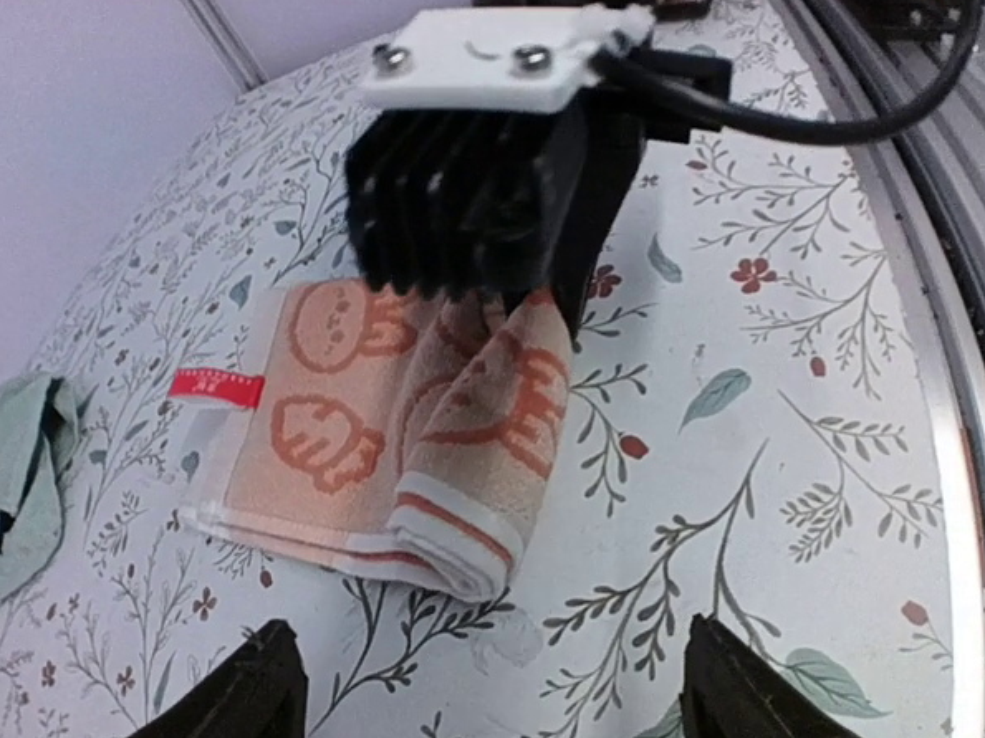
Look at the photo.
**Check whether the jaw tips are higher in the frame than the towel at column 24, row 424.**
No.

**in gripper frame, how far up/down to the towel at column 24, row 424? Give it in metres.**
It's 0.076 m down.

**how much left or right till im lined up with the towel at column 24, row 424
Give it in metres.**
0.324 m to the left, roughly.

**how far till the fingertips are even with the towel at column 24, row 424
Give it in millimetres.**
187 mm more.

